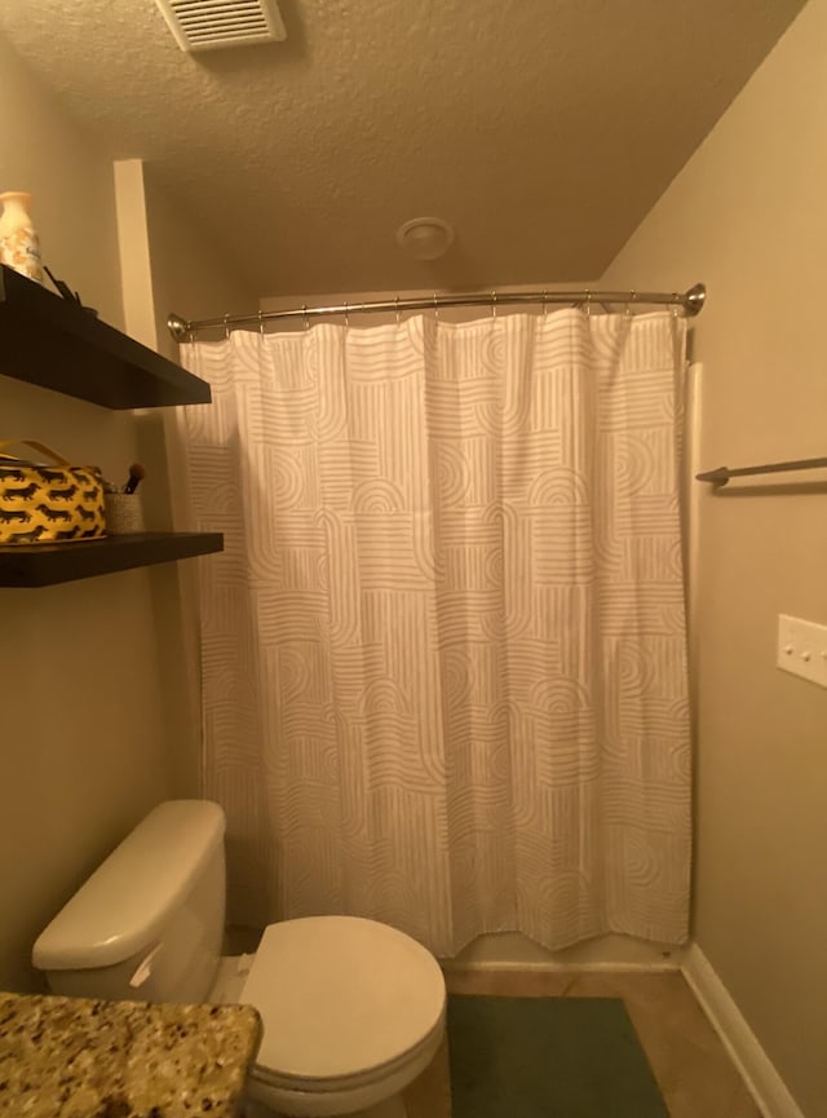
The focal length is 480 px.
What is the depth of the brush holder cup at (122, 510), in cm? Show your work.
Edge pixels: (121, 491), (121, 534)
True size ≈ 9.2 cm
Apparent size = 534 − 491 = 43 px
Depth = focal length × true size / apparent size = 480 × 9.2 / 43 = 102.7 cm
